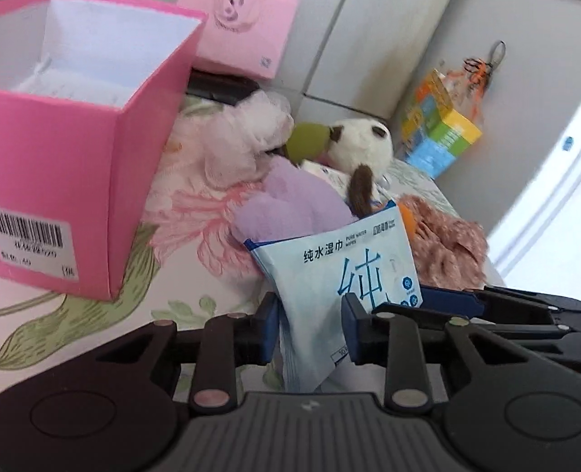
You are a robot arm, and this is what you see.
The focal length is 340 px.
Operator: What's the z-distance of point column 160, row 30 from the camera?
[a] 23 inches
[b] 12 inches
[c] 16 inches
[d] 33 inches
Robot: b
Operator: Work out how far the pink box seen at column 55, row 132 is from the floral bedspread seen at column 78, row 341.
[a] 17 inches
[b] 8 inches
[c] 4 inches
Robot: c
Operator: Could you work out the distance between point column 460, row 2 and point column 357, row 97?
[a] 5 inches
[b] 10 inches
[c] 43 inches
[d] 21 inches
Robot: d
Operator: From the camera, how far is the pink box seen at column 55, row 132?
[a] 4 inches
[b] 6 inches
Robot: a
